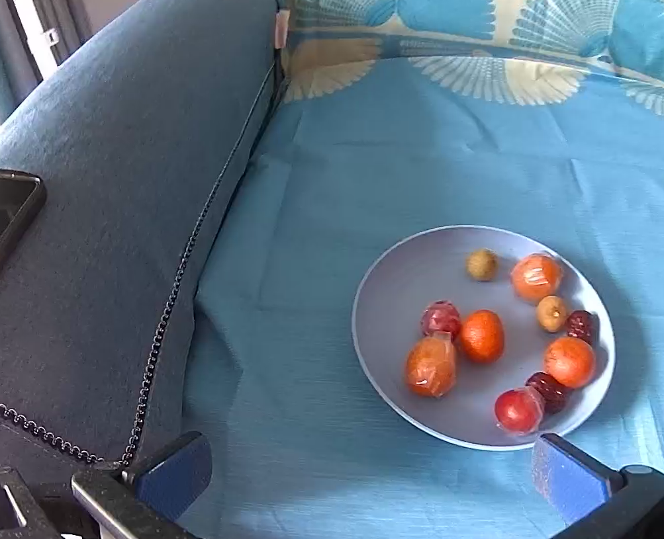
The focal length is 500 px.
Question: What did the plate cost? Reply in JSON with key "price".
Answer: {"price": "can't tell from the photo"}

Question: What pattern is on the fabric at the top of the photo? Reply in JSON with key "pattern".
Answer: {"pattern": "fan-like shapes"}

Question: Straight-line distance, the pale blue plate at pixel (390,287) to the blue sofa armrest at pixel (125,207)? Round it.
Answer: That's roughly 20 centimetres.

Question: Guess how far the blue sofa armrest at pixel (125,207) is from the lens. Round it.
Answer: Approximately 31 centimetres.

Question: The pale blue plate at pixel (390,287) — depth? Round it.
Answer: Around 38 centimetres.

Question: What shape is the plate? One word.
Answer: Round

